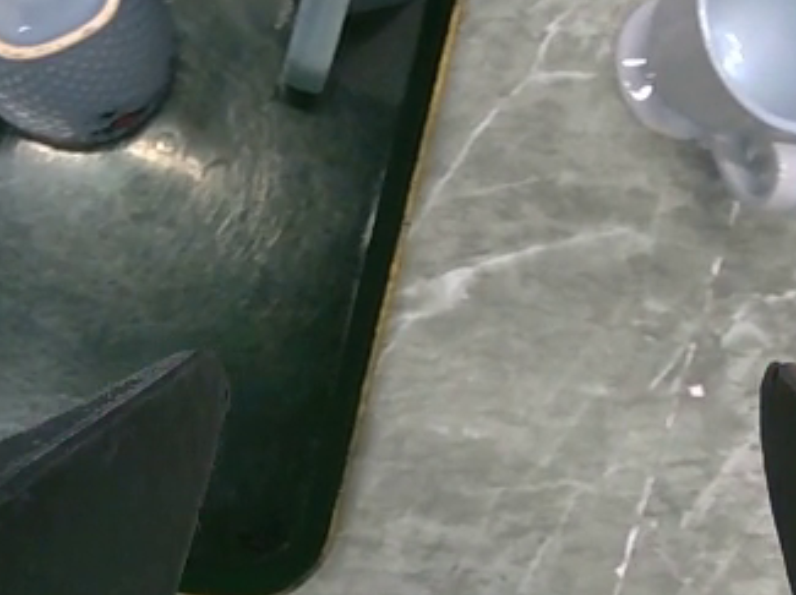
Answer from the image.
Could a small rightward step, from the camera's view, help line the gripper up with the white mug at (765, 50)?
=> Yes
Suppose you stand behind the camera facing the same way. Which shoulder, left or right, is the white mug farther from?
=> Left
